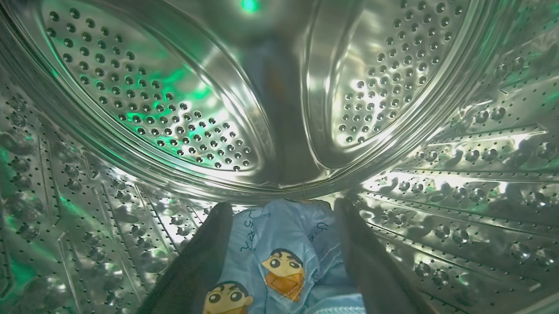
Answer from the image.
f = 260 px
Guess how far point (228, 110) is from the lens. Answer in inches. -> 12.9 inches.
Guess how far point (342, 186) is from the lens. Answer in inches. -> 14.2 inches.
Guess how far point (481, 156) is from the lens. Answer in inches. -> 9.6 inches.
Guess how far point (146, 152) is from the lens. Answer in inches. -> 13.3 inches.
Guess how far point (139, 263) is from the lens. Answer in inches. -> 10.3 inches.
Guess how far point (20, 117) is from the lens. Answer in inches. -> 9.9 inches.
